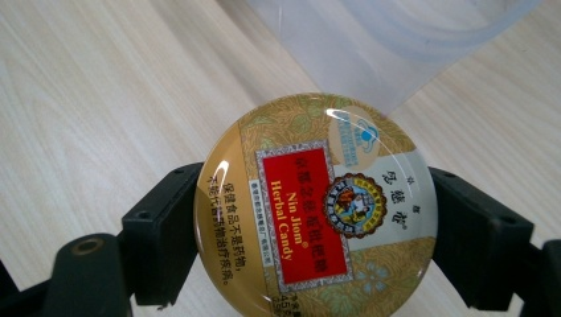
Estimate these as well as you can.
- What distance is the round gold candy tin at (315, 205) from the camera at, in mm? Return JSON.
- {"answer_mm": 70}
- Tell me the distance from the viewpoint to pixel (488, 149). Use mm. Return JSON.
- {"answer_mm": 210}
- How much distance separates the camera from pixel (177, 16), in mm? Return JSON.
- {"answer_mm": 219}
